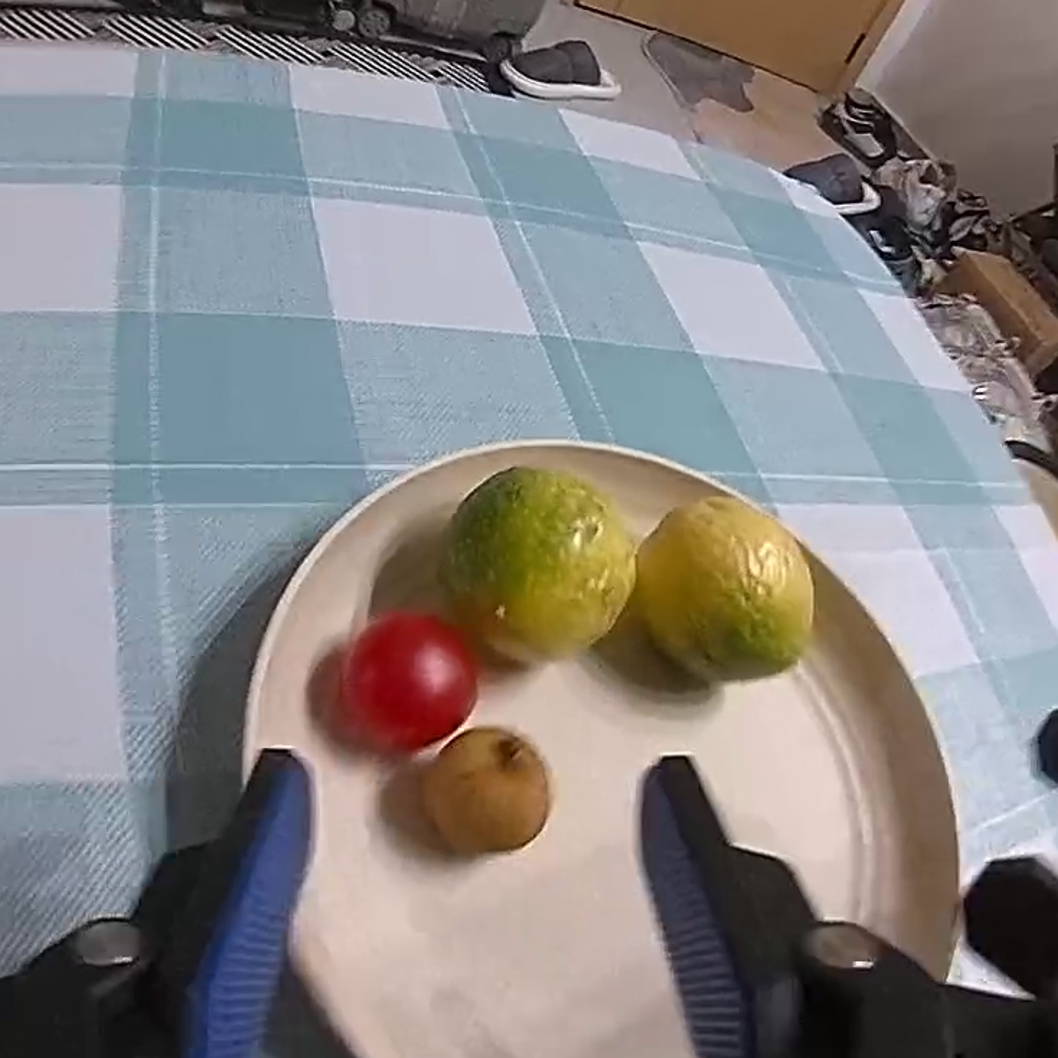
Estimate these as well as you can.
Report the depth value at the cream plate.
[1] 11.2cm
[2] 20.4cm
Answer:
2
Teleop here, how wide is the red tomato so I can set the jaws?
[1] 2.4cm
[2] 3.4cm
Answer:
2
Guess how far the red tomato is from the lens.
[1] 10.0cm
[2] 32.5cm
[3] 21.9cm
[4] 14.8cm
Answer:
3
